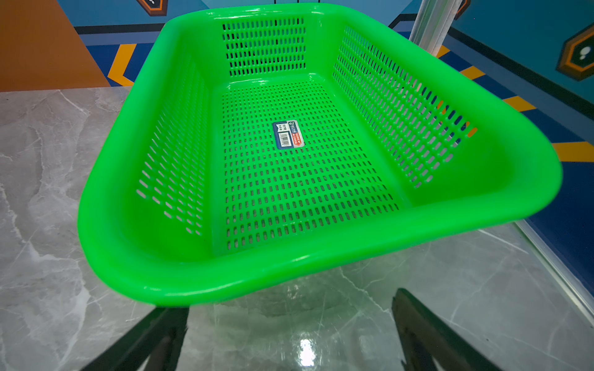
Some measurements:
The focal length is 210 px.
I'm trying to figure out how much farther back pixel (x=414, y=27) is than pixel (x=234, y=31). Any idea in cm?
5.9cm.

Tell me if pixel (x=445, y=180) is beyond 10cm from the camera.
Yes.

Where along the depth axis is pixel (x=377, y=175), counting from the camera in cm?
23.5cm.

